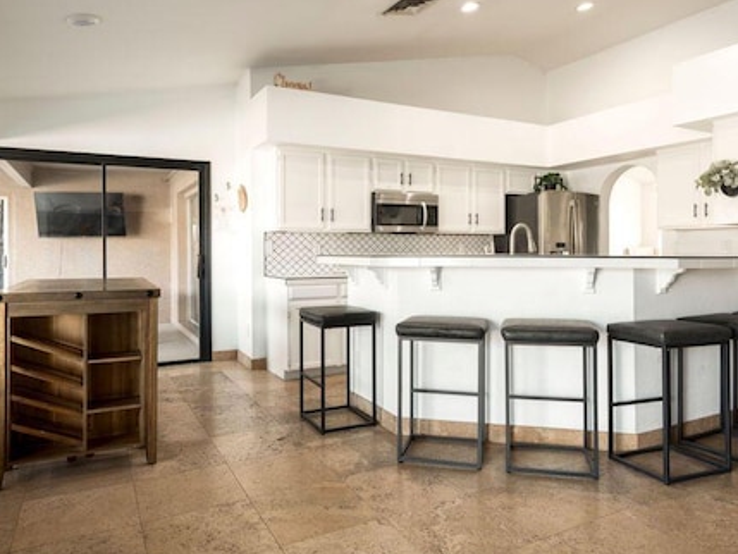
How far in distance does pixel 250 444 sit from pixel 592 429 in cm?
200

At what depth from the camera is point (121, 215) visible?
5492mm

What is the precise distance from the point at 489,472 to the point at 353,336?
4.77 ft

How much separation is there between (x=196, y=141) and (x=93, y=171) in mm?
1003

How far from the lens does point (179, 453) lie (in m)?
3.32

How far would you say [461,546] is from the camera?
7.36 feet

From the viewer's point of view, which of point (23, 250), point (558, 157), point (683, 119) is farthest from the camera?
point (558, 157)

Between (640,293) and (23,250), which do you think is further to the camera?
(23,250)

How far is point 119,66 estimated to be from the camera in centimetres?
458

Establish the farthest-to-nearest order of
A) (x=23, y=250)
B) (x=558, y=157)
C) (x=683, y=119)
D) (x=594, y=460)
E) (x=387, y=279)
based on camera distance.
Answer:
1. (x=558, y=157)
2. (x=23, y=250)
3. (x=683, y=119)
4. (x=387, y=279)
5. (x=594, y=460)

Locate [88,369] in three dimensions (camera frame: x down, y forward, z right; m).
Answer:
(0.49, 3.07, -1.49)

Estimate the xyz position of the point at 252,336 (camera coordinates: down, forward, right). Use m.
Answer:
(0.57, 5.53, -1.13)

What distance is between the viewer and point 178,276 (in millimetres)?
5814

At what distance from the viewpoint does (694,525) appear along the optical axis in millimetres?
2383

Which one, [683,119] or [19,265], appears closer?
[683,119]

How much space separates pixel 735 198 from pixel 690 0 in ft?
6.53

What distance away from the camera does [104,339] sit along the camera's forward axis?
3327 millimetres

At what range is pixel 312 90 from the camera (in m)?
5.17

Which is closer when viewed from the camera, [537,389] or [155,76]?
[537,389]

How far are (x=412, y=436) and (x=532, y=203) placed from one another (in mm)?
3670

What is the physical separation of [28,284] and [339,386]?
7.96 ft

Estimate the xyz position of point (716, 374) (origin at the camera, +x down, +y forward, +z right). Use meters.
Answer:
(0.60, 3.49, 2.17)

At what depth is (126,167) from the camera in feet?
18.1
